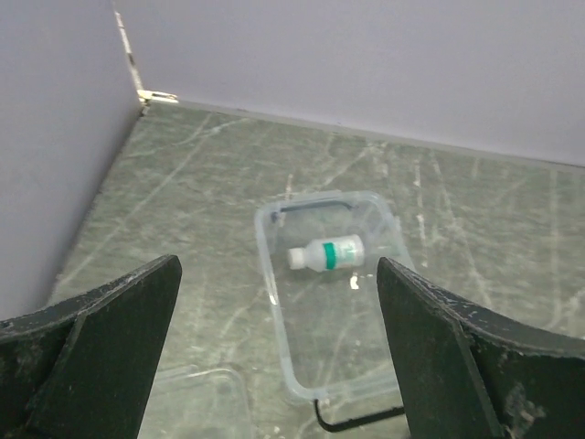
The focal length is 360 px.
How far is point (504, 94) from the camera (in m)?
0.587
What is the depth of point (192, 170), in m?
0.588
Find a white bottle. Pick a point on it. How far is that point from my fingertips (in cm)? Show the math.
Where the fingertips would meet: at (294, 267), depth ≈ 14.9 cm
White bottle: at (342, 251), depth ≈ 48.4 cm
Forward = object depth − fingertip depth = 48.4 − 14.9 = 33.5 cm
Right of the fingertips ≈ 6.7 cm
Down from the fingertips ≈ 2.2 cm
Straight-line distance = √(forward² + right² + down²) = √(33.5² + 6.7² + 2.2²) = 34.2 cm
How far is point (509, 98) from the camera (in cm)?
59.2
